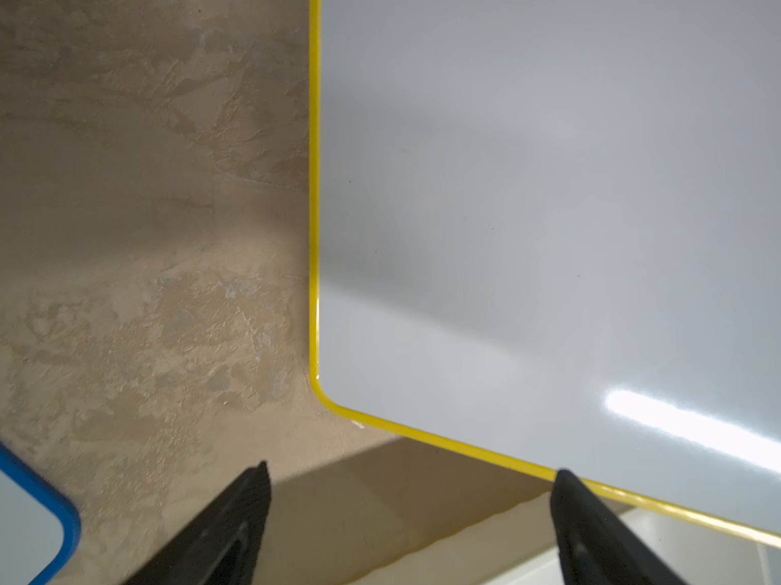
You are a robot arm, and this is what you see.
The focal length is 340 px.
My fingers need to get to the blue-framed whiteboard at <9, 522>. Left or right, up or down, forward or back, by how much each (m)? Roughly is fine. Use a full sentence. Answer: Relative to the jaws and in their own frame, the blue-framed whiteboard at <9, 522> is 0.20 m left, 0.08 m down and 0.04 m forward.
